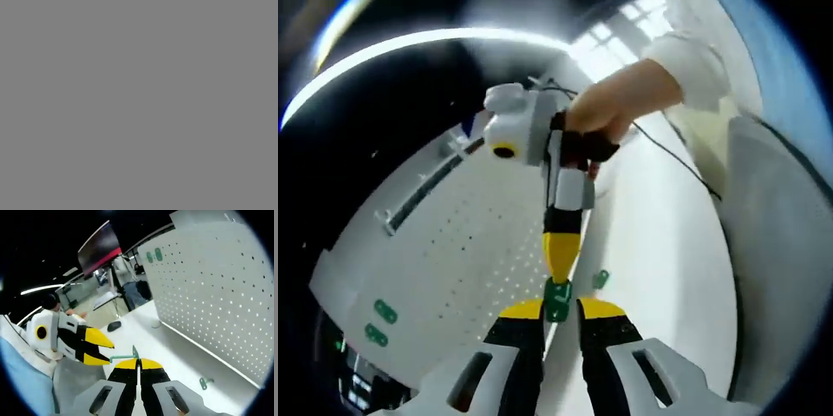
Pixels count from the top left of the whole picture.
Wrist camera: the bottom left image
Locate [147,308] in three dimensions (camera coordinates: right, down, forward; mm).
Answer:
(61, -58, 645)

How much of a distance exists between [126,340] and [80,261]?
37.89 inches

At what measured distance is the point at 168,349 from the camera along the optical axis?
31.8cm

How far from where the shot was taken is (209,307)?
0.576 feet

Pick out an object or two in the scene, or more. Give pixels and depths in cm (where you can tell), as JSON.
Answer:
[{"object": "green hook", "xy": [125, 357]}, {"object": "white pegboard", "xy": [214, 291], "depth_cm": 14.4}]

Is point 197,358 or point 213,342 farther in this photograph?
point 197,358

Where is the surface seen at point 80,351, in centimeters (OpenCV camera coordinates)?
(-9.9, 6.0, 12.4)

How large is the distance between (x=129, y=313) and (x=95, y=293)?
4887mm

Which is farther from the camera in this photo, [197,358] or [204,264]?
[197,358]

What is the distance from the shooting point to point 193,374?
0.657 ft

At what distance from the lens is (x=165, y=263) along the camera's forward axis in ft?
0.751

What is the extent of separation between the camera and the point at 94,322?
280.4 cm

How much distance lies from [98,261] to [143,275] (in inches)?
83.80

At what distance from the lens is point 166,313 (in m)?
0.377

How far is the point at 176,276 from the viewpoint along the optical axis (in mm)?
226

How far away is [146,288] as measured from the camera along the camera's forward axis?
2614 mm

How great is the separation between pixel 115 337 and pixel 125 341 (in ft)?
0.275
